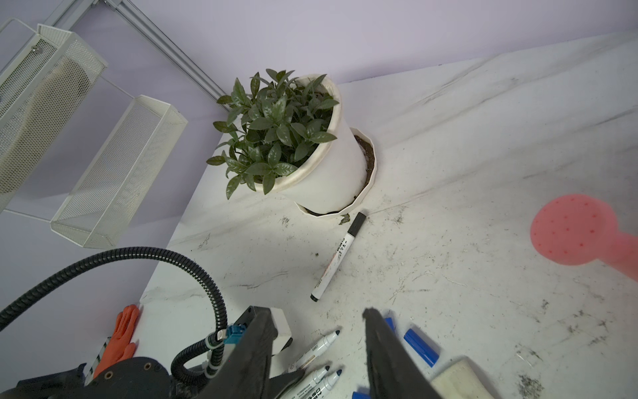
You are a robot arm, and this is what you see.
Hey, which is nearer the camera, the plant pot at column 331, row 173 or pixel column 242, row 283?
plant pot at column 331, row 173
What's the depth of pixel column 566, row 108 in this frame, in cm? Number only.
25.6
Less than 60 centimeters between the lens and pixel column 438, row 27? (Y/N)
Y
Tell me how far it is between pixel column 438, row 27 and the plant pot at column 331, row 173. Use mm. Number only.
265
